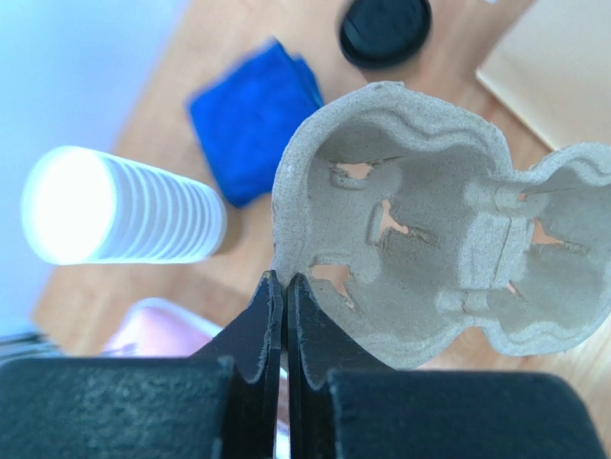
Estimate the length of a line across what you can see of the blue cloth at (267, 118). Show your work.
True span ≈ 16.0 cm
Endpoints: (207, 159), (317, 85)
Span in the image = √((317 - 207)² + (159 - 85)²) = 133 px
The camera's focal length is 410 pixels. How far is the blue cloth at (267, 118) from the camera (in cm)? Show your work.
Depth = focal length · true span / span in the image = 410 · 16.0 / 133 = 49.3 cm
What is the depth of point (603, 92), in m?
0.405
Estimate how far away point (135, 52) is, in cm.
56.2
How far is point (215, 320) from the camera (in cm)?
52.4
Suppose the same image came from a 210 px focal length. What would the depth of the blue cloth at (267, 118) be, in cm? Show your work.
Depth = focal length · true span / span in the image = 210 · 16.0 / 133 = 25.3 cm
